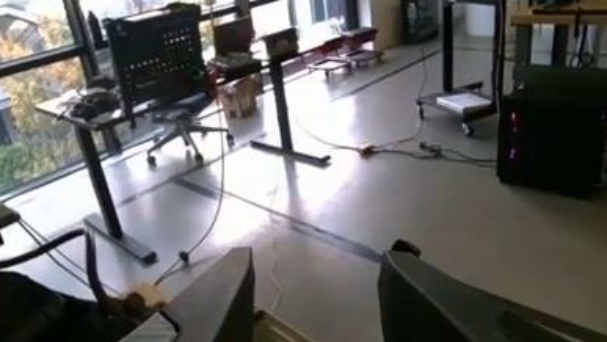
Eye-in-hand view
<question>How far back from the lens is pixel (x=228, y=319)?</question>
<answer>Somewhere near 0.072 metres.</answer>
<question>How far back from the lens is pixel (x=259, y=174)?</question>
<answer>Somewhere near 3.515 metres.</answer>
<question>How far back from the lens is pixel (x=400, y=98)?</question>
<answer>Somewhere near 4.594 metres.</answer>
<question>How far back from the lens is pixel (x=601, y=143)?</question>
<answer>Somewhere near 2.602 metres.</answer>
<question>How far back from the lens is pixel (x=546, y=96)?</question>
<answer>Somewhere near 2.716 metres.</answer>
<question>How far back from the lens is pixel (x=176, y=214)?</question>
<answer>Somewhere near 3.133 metres.</answer>
